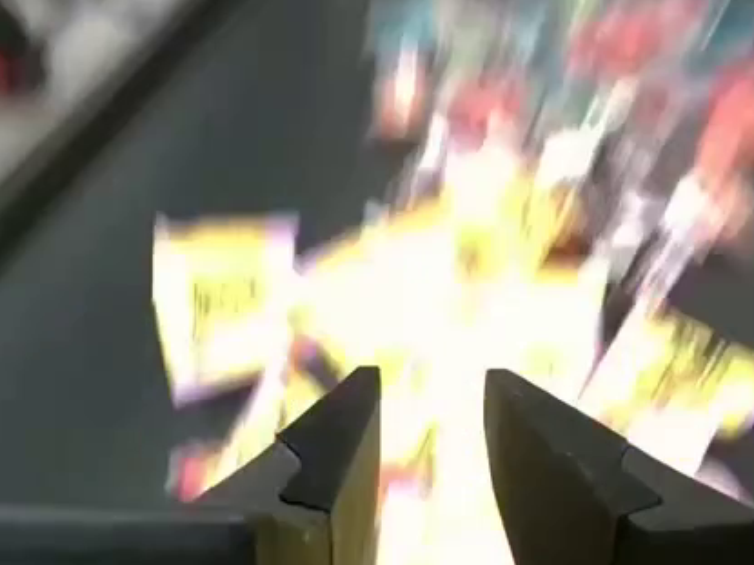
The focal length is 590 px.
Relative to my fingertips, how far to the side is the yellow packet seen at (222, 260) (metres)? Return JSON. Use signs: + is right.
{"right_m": -0.089}

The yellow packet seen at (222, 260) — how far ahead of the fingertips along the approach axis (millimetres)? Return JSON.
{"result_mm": 184}

